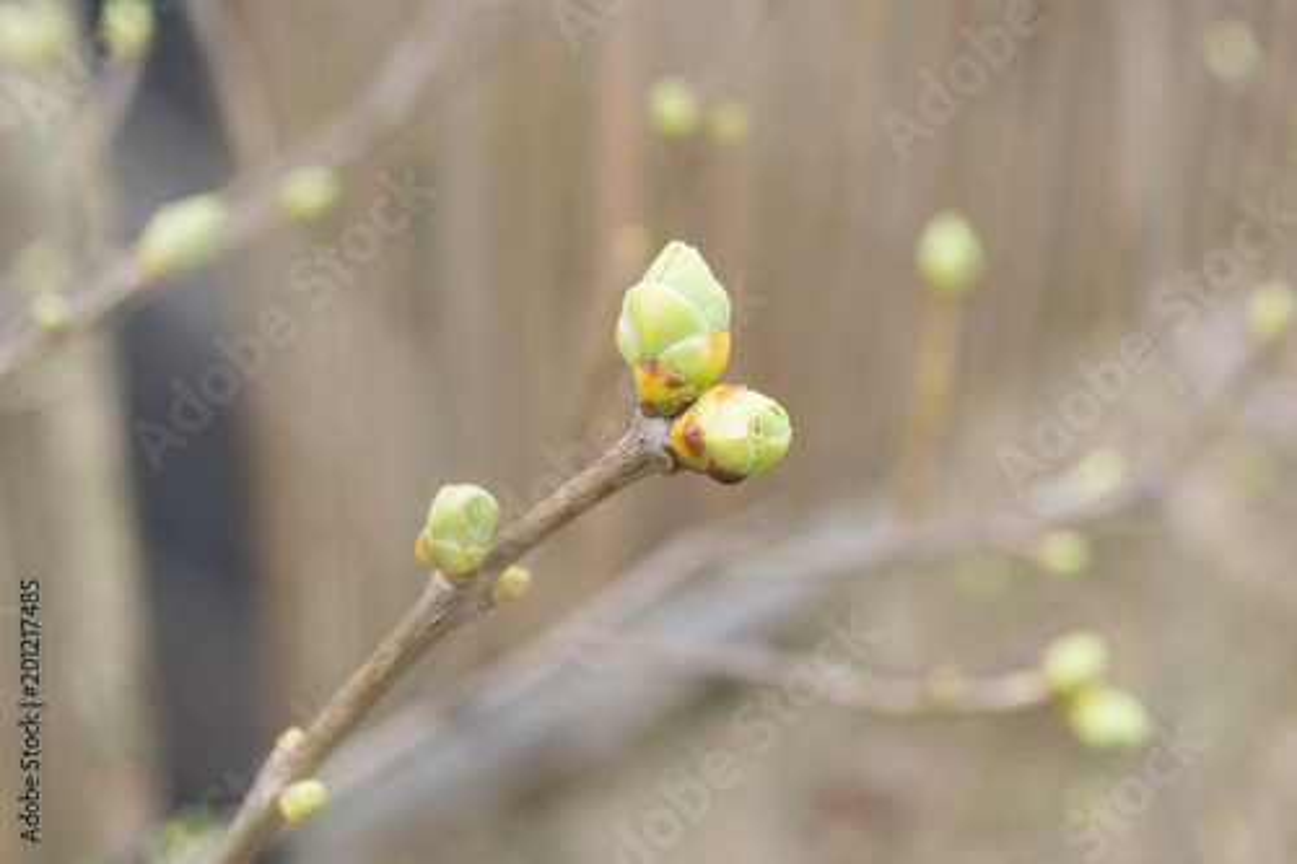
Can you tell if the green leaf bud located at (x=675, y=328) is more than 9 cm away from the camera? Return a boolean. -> True
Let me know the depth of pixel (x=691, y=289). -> Approx. 13.0 cm
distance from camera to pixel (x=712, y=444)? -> Approx. 12.3 cm
